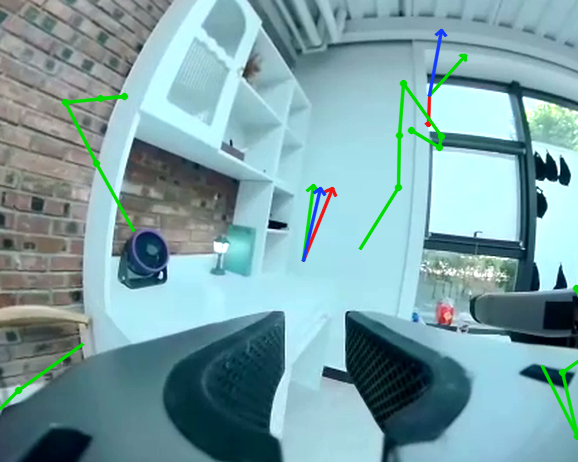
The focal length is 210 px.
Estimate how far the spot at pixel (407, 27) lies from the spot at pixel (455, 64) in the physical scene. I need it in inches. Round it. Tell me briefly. Looks like 21 in.
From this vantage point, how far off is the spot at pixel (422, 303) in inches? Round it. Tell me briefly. 56 in, roughly.
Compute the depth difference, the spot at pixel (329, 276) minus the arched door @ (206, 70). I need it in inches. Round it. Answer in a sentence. Depth difference is 30 in.
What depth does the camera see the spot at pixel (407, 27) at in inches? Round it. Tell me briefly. Somewhere near 41 in.
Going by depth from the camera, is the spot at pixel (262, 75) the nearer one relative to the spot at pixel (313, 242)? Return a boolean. true
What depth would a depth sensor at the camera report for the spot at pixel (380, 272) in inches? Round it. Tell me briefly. Depth: 47 in.
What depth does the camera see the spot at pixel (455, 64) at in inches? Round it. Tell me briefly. Approximately 43 in.
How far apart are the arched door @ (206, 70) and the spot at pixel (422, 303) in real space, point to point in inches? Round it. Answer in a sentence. My estimate is 76 in.
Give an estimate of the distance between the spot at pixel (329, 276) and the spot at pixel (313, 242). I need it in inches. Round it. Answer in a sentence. They're about 10 in apart.
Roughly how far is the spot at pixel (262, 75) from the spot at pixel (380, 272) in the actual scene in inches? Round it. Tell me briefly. Approximately 54 in.
